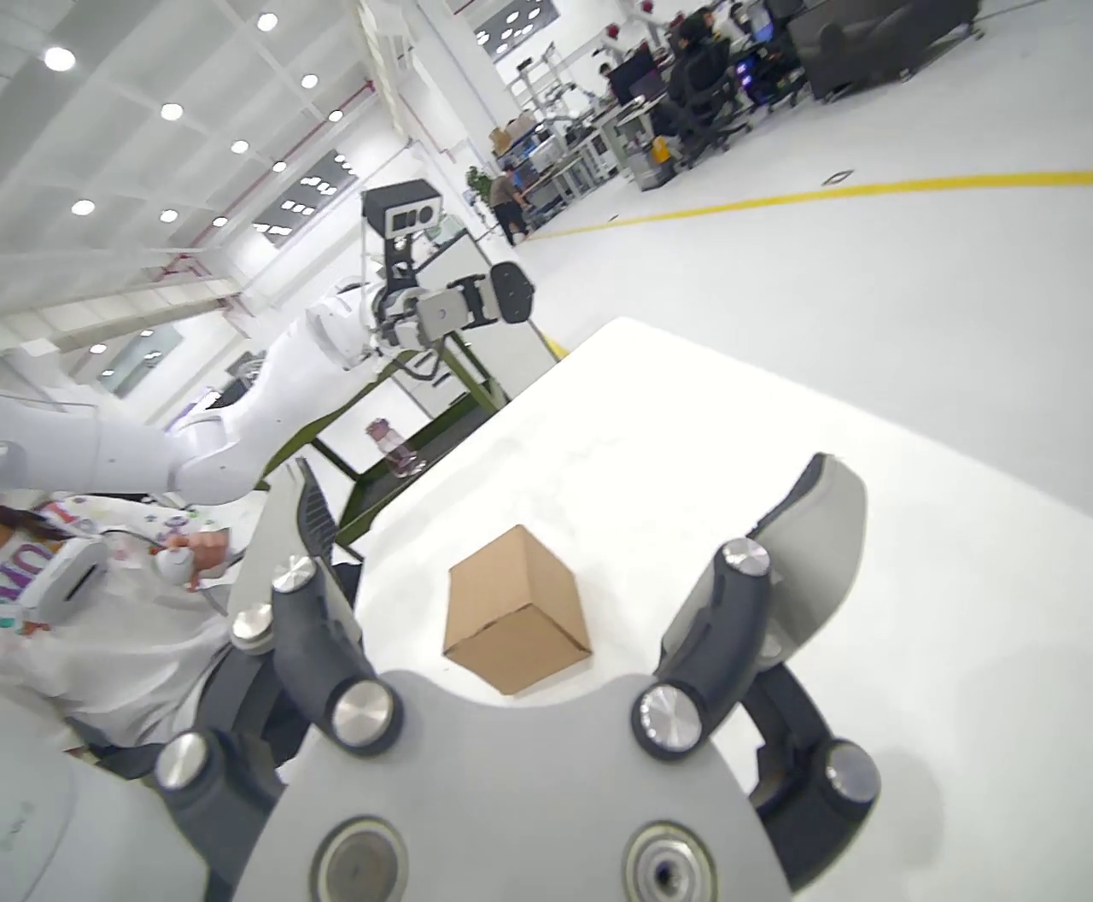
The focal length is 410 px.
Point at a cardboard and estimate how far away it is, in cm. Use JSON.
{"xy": [514, 602], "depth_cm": 28.2}
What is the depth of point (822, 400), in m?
0.34
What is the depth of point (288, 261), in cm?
541.6
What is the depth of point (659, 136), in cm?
316.9
